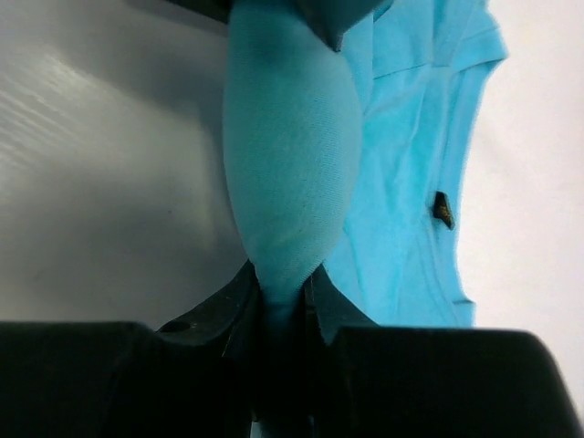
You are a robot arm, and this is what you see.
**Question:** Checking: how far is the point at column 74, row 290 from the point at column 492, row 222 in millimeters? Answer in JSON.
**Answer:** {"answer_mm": 260}

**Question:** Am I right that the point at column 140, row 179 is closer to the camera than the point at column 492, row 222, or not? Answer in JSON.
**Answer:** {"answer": true}

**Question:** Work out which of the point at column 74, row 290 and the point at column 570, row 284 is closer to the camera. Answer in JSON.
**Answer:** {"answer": "point at column 74, row 290"}

